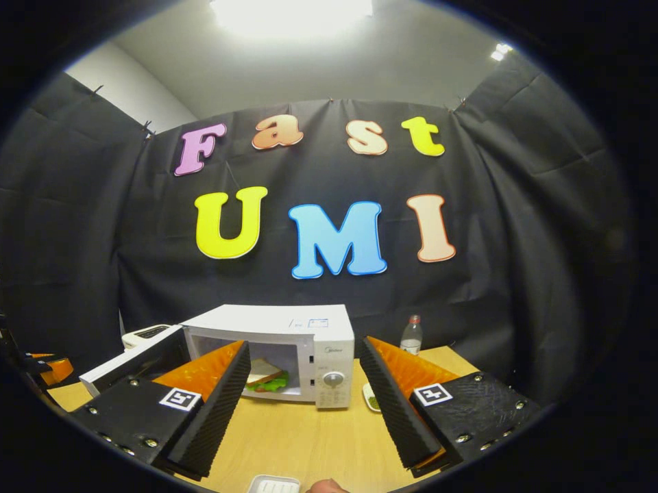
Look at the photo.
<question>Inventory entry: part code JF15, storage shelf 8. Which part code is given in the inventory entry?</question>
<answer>JF15</answer>
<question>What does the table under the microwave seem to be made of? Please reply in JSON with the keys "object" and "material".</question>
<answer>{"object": "table", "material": "wood"}</answer>
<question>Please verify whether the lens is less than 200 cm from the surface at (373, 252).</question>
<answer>yes</answer>
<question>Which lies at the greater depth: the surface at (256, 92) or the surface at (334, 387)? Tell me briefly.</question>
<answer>The surface at (256, 92), I'd say.</answer>
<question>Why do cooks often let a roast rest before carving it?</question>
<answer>Resting helps the meat hold on to its juices when it is cut.</answer>
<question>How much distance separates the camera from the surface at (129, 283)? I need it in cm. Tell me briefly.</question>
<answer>I'd say 73.7 cm.</answer>
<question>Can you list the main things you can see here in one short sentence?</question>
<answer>I can see a white microwave with a sandwich in it, a bottle, a table, colourful letters on a black curtain, and two gripper fingers.</answer>
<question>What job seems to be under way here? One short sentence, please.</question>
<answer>The gripper seems to be putting a sandwich into a microwave or taking it out.</answer>
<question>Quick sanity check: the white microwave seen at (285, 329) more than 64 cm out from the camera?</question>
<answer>no</answer>
